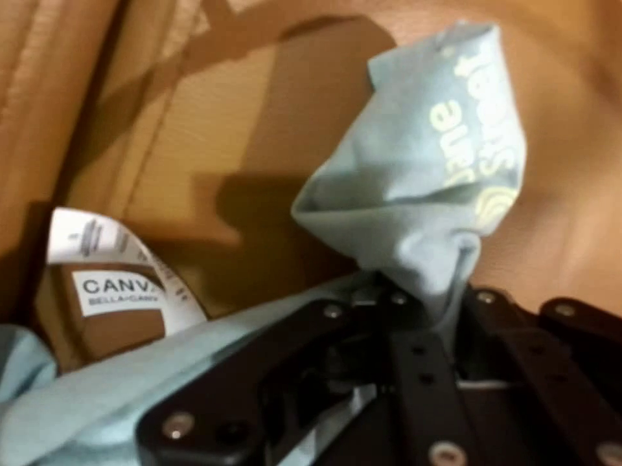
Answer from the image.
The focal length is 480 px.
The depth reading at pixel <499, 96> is twelve centimetres.
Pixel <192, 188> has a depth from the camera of thirteen centimetres.
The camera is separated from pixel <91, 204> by thirteen centimetres.
